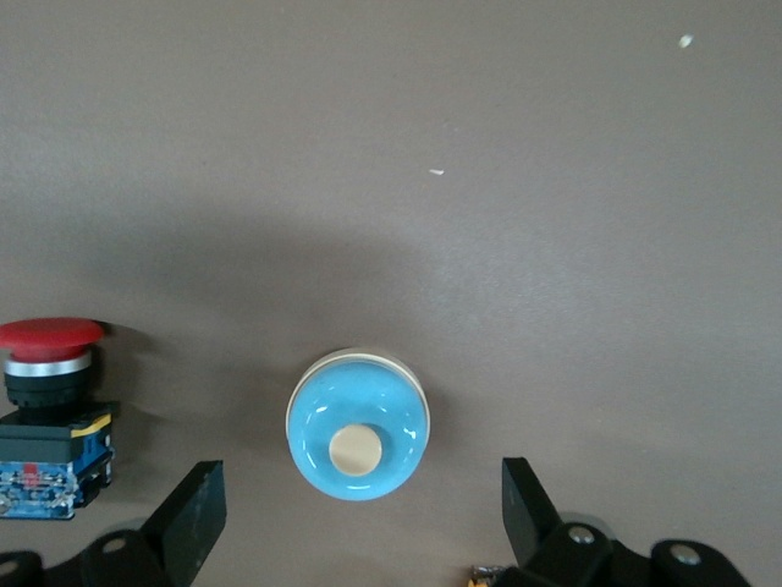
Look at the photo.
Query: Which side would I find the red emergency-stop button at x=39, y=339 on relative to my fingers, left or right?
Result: left
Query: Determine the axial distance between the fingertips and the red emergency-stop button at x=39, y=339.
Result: ~2.6 cm
